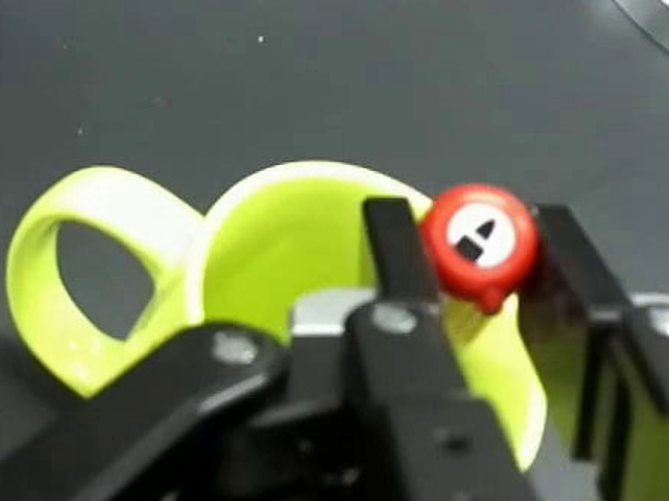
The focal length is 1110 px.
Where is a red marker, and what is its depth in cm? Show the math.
Location: (482, 233)
Endpoints: (428, 212), (529, 273)
Apparent span = √((529 - 428)² + (273 - 212)²) = 118 px
Actual span ≈ 1.6 cm
Depth = focal length · actual span / apparent span = 1110 · 1.6 / 118 = 15.1 cm
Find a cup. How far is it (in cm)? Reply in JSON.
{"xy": [273, 248], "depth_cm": 26.9}
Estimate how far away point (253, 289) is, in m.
0.279
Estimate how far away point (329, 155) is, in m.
0.401
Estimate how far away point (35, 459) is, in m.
0.102
